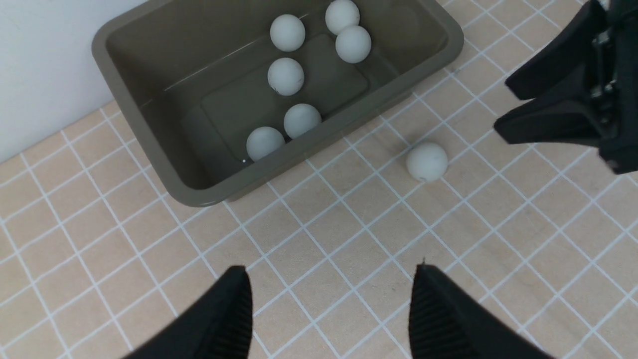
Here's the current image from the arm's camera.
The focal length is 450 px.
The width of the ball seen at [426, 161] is 0.040 m.
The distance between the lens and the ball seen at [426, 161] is 0.447 m.
